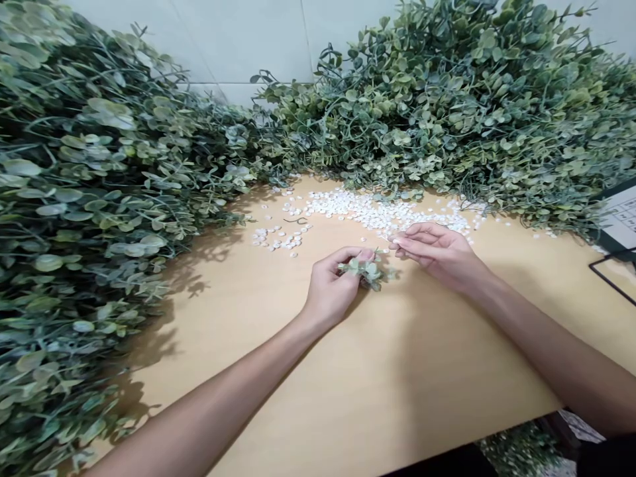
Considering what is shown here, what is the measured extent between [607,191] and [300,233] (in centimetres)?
47.7

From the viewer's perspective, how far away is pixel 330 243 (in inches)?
13.28

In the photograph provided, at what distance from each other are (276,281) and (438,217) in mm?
289

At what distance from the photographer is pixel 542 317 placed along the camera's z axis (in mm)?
179

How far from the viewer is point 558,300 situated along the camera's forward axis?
0.228m

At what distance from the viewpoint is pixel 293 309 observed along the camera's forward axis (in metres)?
0.288

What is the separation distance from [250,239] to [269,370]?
8.82 inches

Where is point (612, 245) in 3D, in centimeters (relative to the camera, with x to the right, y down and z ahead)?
(46.2, 1.4, 23.4)

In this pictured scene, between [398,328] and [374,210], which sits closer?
[398,328]

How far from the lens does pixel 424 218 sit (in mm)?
336

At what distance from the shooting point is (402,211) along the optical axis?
35.3 centimetres

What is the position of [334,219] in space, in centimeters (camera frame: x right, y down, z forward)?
(2.9, -4.3, 36.3)

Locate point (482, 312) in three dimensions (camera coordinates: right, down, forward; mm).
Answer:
(202, 123, 226)

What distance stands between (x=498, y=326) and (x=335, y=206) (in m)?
0.327

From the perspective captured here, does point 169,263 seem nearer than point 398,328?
No

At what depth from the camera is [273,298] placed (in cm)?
30.1

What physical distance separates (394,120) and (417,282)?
336 millimetres

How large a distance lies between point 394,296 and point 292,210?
24.6cm

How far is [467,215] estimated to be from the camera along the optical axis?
0.329m

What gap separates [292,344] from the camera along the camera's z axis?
8.90 inches
